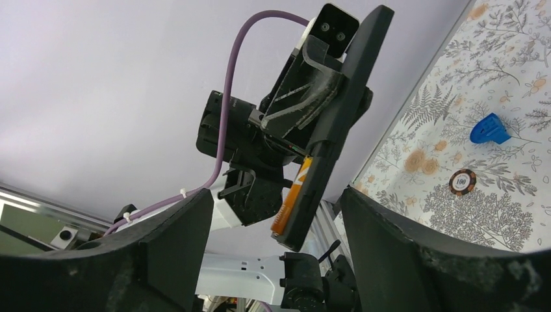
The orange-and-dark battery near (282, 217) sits 1.4cm from the gripper's fingertips.
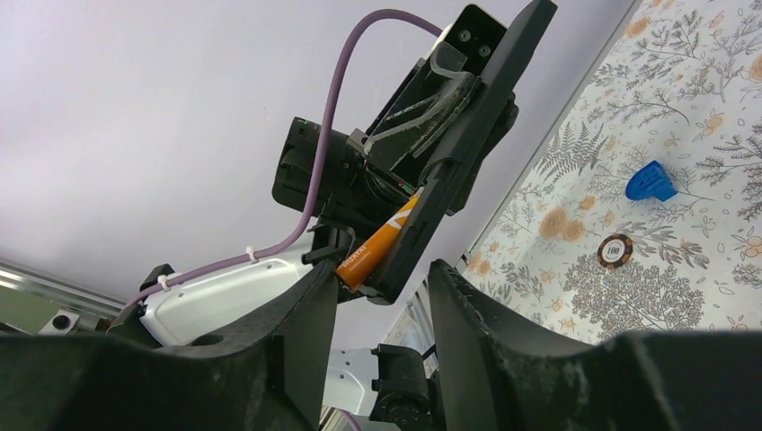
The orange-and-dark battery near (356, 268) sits 1.8cm from the gripper's fingertips.
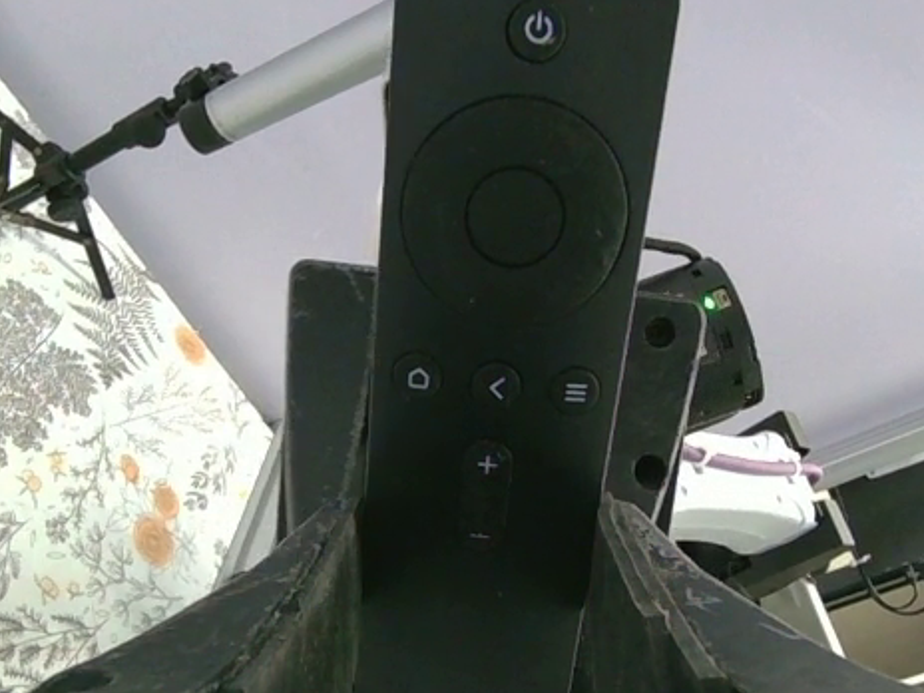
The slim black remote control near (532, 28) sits 7.8cm from the gripper's fingertips.
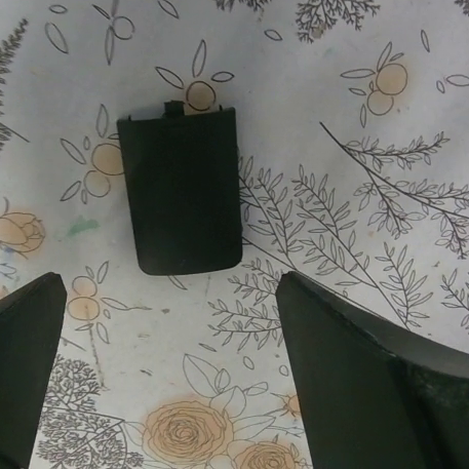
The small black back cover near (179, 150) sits 4.4cm from the gripper's fingertips.
